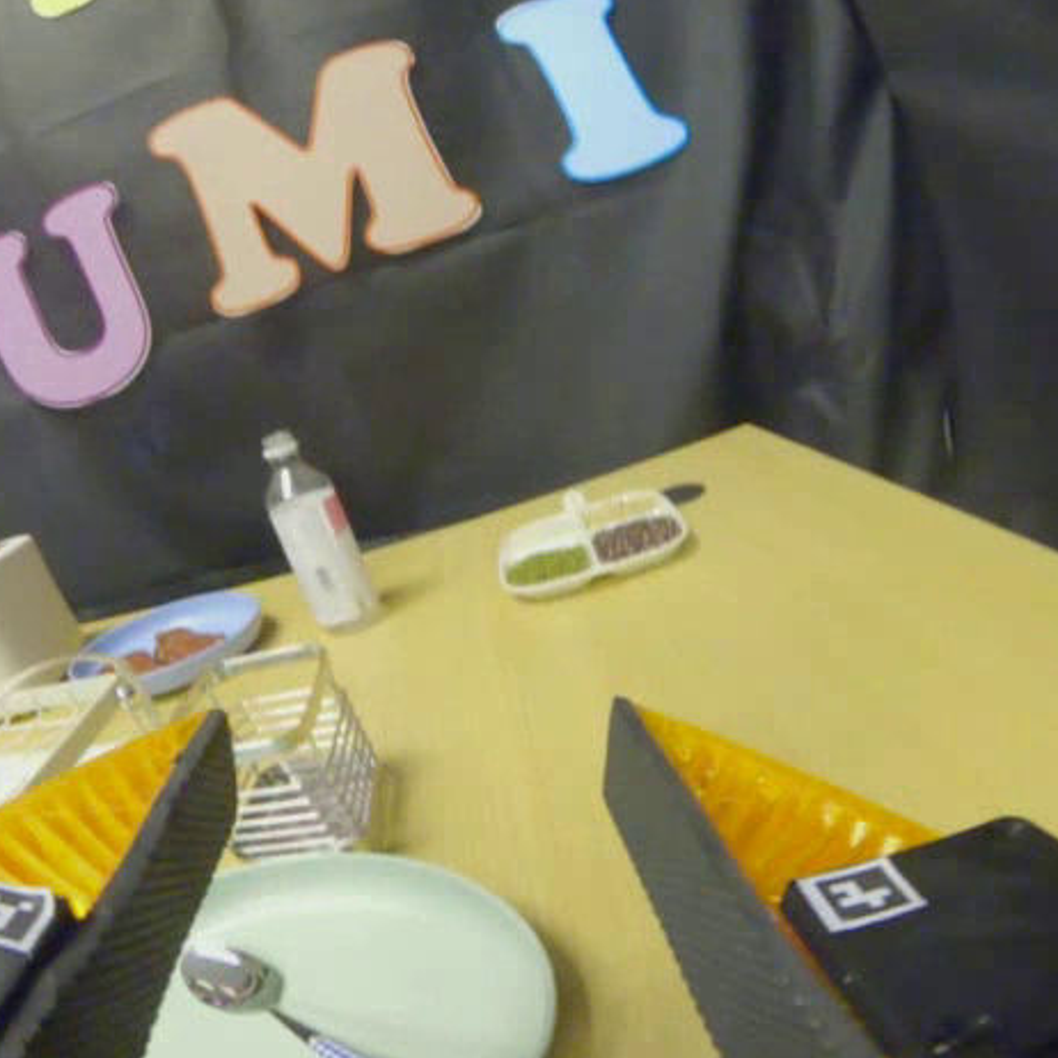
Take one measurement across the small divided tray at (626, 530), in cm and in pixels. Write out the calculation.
Actual size ≈ 15.5 cm
Edge pixels: (497, 565), (675, 508)
Size in the image = √((675 − 497)² + (565 − 508)²) = 187 px
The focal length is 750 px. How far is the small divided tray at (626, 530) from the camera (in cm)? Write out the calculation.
Depth = focal length × actual size / size in the image = 750 × 15.5 / 187 = 62.2 cm
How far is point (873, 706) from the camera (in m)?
0.286
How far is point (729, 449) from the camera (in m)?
0.698
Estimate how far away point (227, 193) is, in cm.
92.1
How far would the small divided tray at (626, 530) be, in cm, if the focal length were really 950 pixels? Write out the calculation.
Depth = focal length × actual size / size in the image = 950 × 15.5 / 187 = 78.7 cm
